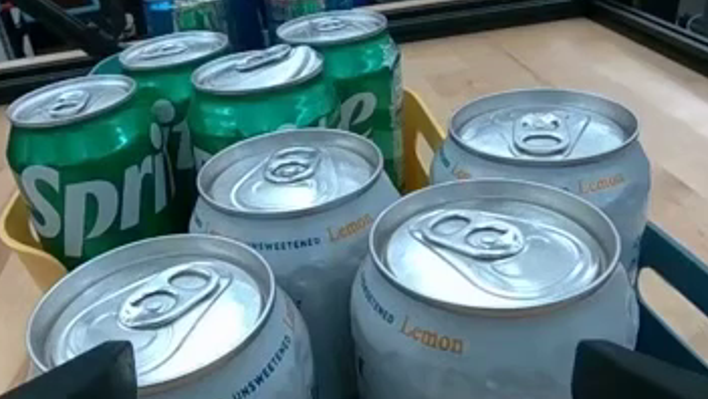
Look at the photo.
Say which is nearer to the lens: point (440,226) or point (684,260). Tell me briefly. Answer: Point (440,226) and point (684,260) differ in depth, and the closer of them is point (440,226).
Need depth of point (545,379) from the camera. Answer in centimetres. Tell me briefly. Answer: The distance from the camera to point (545,379) is 13.5 cm.
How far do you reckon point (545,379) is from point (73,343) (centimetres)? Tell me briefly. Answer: Measured point to point, point (545,379) and point (73,343) are 9.8 cm apart.
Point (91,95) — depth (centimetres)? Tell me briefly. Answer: The depth of point (91,95) is 25.9 cm.
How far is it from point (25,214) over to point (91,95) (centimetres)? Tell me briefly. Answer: The distance of point (25,214) from point (91,95) is about 6.5 cm.
